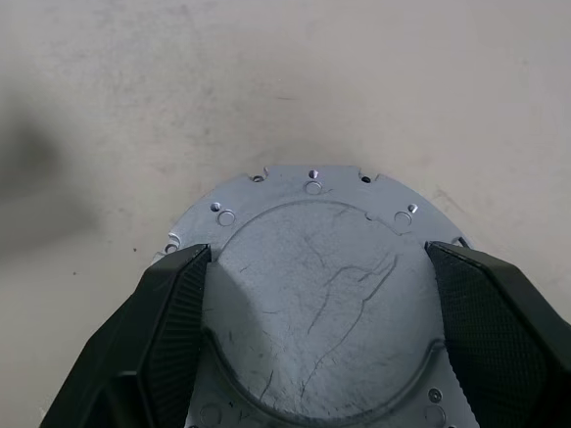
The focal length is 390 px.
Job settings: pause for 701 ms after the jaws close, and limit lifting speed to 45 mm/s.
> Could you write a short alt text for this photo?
A scuffed grey round plate sits between two black ribbed gripper fingers above a pale surface.
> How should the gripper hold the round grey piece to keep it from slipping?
Grip opposite sides evenly and firmly.
> In this picture, how far from the camera is the spot at pixel column 263, row 135? Round it. Spell it out.
Seventeen centimetres.
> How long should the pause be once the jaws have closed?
701 ms
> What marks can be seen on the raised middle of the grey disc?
It has several dark, wavy scratches and scuffs across it.
> Find the depth of the smooth grey round metal lid located at column 312, row 302. Round it. Spell it out.
Nine centimetres.
